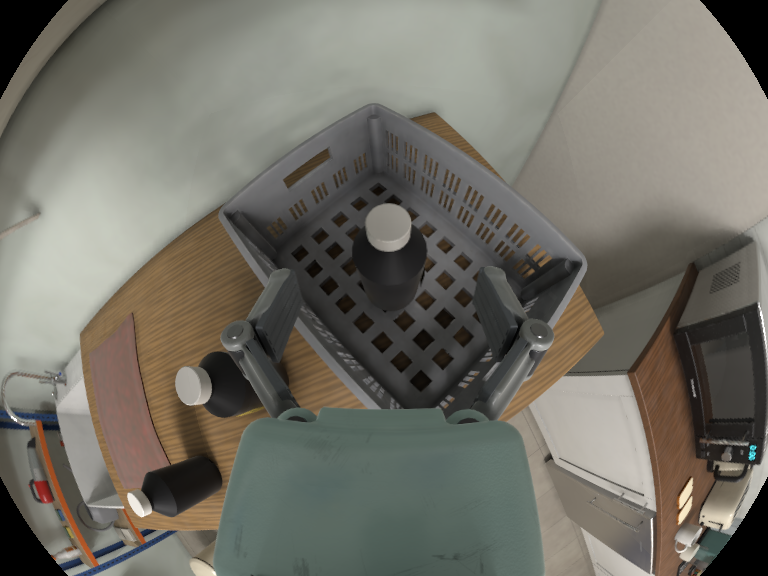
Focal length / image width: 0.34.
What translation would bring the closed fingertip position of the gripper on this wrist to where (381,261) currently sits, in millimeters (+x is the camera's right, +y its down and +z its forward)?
(-4, -25, 119)

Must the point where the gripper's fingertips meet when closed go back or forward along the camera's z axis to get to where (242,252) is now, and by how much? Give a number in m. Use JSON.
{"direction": "forward", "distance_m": 0.134}

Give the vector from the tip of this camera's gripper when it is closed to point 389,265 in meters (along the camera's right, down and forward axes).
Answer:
(0.004, -0.021, 0.120)

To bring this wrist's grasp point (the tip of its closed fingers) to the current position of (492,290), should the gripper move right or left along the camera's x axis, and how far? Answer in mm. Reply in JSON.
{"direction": "right", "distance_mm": 48}

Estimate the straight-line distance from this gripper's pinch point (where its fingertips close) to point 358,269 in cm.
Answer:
14.4

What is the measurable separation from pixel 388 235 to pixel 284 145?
417mm

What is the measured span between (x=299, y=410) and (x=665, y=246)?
3.830 feet

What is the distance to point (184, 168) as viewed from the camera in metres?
0.36

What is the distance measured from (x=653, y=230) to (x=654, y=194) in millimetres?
140

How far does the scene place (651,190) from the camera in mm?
501

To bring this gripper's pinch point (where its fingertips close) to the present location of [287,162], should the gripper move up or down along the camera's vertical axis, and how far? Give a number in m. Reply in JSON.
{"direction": "up", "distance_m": 0.176}

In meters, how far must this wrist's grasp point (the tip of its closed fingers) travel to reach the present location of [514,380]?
0.08

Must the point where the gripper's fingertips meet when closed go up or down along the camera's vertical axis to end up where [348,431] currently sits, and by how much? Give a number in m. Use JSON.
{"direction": "down", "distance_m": 0.034}

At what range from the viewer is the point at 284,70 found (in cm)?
31.1

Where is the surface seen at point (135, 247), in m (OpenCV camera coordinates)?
(-0.609, -0.099, 0.417)

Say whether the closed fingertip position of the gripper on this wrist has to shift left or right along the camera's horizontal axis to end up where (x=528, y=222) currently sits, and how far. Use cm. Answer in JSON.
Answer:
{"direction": "right", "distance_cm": 18.6}

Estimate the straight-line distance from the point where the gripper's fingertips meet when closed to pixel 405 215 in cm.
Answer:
11.3

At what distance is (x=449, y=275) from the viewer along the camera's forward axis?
1.390ft

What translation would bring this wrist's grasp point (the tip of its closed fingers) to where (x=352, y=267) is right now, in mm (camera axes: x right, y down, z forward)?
(-56, -34, 305)

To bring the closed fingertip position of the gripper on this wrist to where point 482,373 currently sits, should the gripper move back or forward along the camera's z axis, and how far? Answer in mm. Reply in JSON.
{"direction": "forward", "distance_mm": 158}
